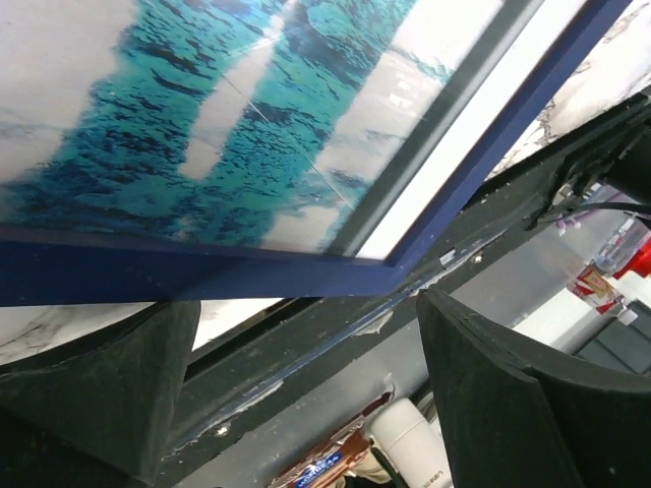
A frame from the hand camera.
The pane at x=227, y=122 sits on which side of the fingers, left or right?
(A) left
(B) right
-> (A) left
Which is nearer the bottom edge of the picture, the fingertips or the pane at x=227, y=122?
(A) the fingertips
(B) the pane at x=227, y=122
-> (A) the fingertips
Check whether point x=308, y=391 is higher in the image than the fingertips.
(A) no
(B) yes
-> (A) no
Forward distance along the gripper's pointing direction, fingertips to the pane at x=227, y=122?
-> 0.015 meters
